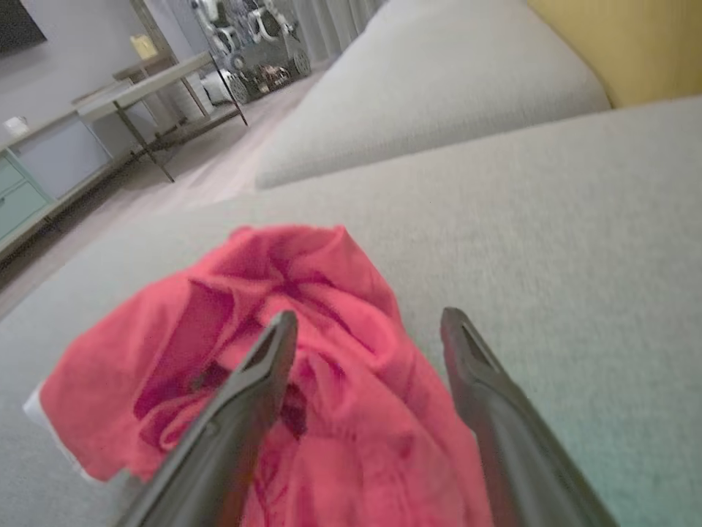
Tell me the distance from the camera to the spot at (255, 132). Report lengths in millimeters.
2305
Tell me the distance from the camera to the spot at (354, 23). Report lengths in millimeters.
3381
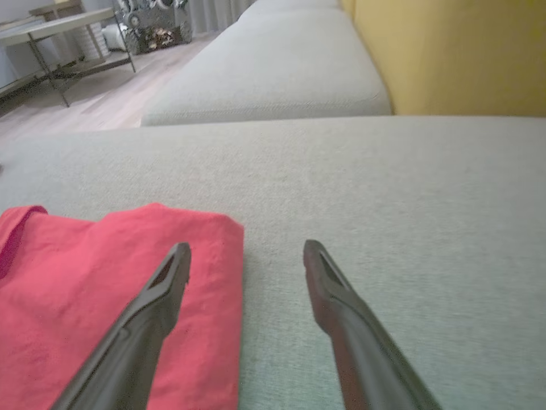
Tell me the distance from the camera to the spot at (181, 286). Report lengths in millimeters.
89
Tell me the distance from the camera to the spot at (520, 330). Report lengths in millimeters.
173
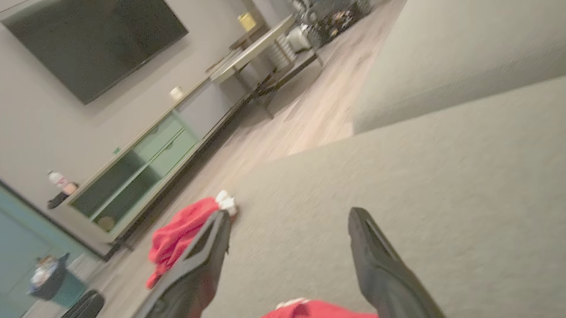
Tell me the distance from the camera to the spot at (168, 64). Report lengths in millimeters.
2816
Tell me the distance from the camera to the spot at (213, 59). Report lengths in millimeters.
3203
